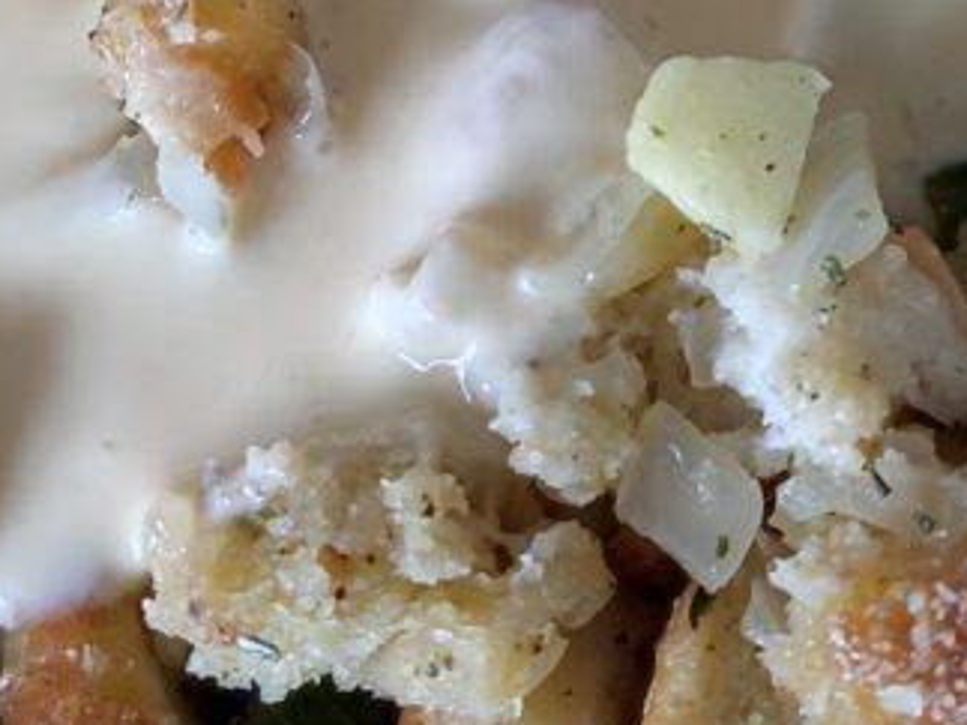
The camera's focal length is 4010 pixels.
true width of the crumb of bread near (366,582) - 0.9 in.
the crumb of bread near (366,582) maximum length - 1.7 in.
the crumb of bread near (366,582) distance from lens - 15.1 in.
